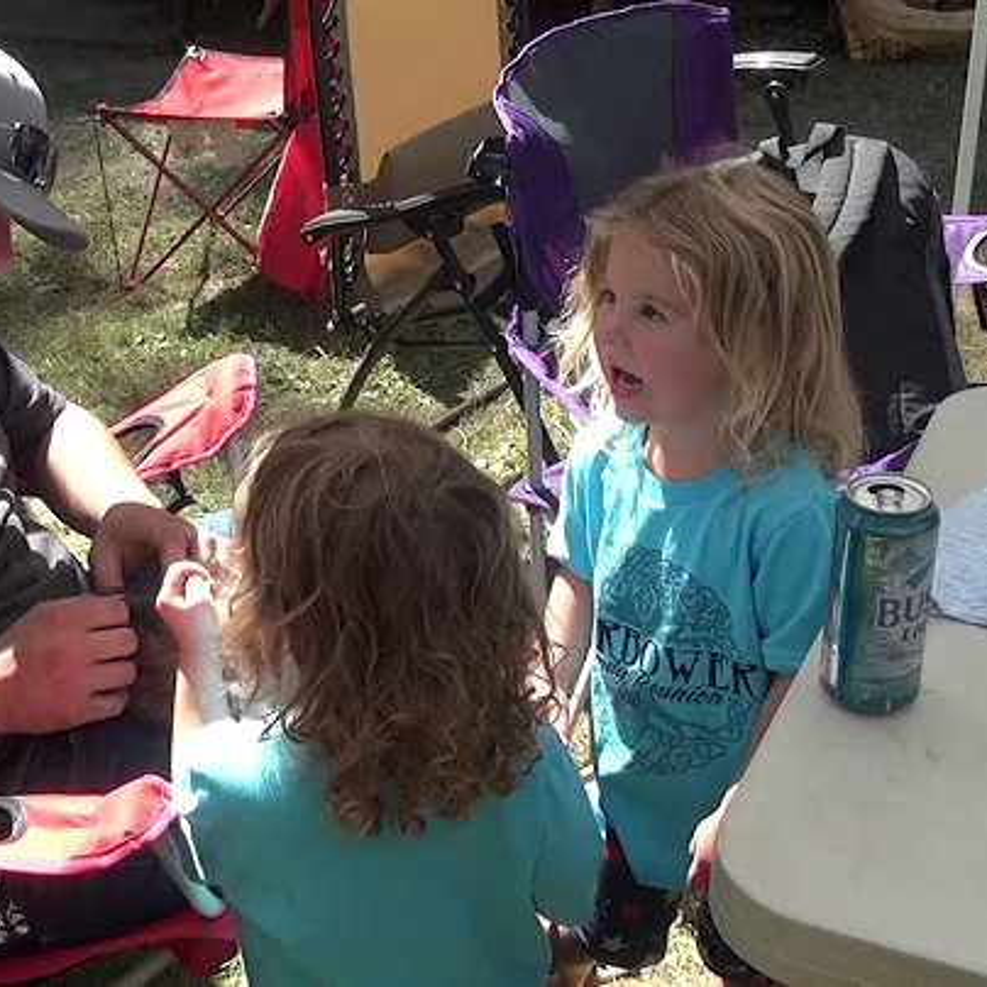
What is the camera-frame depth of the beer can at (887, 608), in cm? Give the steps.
Edges: (893, 472), (865, 714)
Real size across the view ≈ 20.4 cm
Size in the image = √((893 − 865)² + (714 − 472)²) = 244 px
Focal length ≈ 1570 px
Distance from the camera = focal length × real size / size in the image = 1570 × 20.4 / 244 = 131.3 cm
